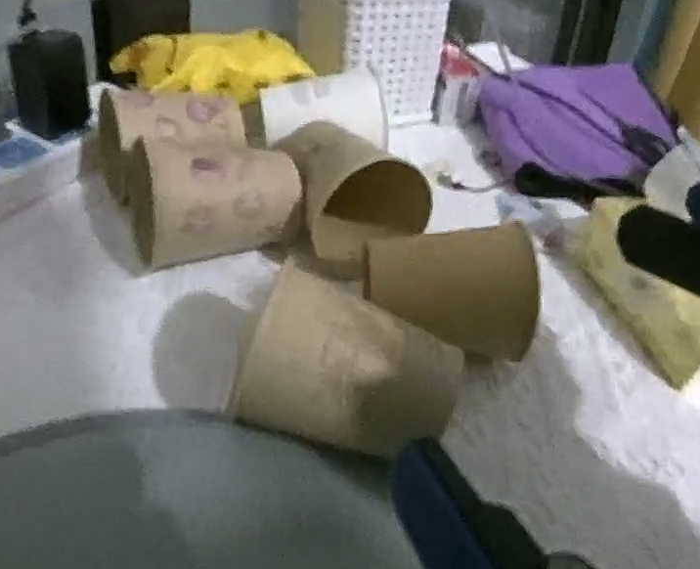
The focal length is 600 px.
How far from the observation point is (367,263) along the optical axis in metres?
0.284

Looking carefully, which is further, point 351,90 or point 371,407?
point 351,90

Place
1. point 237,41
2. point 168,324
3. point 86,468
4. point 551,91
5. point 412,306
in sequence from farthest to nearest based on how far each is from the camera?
point 551,91
point 237,41
point 168,324
point 412,306
point 86,468

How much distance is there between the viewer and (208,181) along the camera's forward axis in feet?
0.964

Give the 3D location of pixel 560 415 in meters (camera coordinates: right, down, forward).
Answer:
(0.113, 0.066, 0.295)

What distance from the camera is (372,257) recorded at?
0.282 metres

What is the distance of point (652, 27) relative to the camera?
99.7 centimetres

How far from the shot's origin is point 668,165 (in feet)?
1.098

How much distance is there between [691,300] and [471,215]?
16.3cm

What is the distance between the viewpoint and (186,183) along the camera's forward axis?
0.286m

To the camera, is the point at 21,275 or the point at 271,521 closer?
the point at 271,521

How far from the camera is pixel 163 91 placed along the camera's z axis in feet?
1.173

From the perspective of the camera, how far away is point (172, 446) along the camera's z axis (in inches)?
9.53

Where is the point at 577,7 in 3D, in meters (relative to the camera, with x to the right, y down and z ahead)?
(0.445, -0.485, 0.960)

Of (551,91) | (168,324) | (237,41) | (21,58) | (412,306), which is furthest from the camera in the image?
(551,91)

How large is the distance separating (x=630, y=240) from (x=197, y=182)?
205 mm

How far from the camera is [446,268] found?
0.276 m

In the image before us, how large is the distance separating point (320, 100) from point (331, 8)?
8.9cm

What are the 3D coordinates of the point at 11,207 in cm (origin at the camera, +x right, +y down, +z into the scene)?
(-21.1, -5.0, 33.3)

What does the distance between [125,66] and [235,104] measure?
0.368 ft

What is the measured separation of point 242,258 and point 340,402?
14.4 cm

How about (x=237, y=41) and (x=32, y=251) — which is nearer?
(x=32, y=251)

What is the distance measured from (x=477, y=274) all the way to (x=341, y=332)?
3.18 inches
